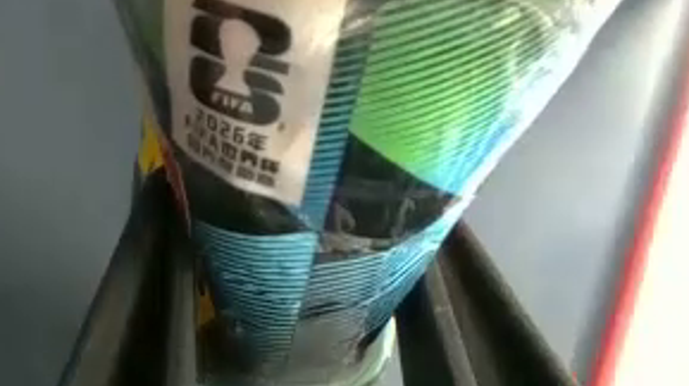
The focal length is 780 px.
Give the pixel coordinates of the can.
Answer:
(306,234)

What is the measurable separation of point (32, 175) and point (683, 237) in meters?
0.264

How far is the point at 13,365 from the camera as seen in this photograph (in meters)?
0.252

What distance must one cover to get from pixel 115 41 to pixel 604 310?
22.2 centimetres

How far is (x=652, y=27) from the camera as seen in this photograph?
15.58 inches

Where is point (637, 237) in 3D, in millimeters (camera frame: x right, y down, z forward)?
(111, 18, 325)

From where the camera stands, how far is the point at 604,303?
305 millimetres

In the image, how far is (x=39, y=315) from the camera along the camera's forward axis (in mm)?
263

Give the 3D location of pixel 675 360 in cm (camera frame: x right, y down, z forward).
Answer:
(12.3, 6.4, 31.8)

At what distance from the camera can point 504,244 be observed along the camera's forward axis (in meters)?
0.312

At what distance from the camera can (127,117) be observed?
315 mm

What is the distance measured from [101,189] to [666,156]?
0.758 feet

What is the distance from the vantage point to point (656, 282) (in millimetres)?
328

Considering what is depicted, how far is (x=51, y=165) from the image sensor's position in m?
0.296
